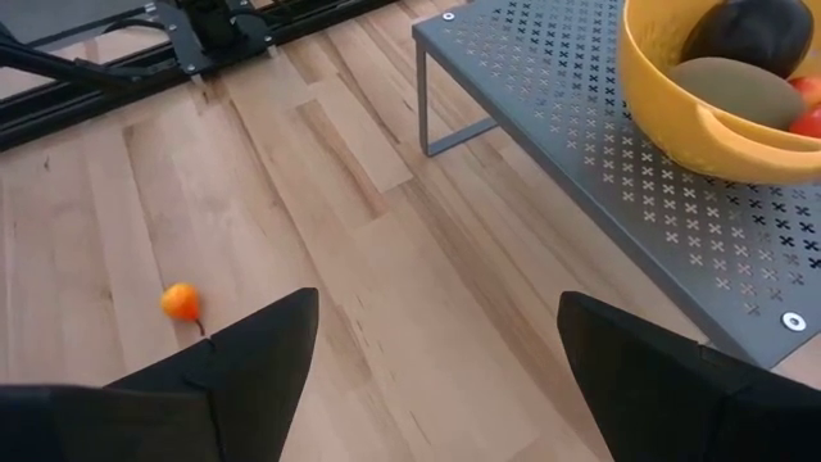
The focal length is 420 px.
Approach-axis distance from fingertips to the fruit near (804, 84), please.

About 5.4 inches

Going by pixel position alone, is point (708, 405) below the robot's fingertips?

Yes

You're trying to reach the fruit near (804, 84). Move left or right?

Right

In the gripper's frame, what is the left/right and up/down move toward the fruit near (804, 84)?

Right 7.9 inches and up 2.1 inches

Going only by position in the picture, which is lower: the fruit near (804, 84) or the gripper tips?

The gripper tips

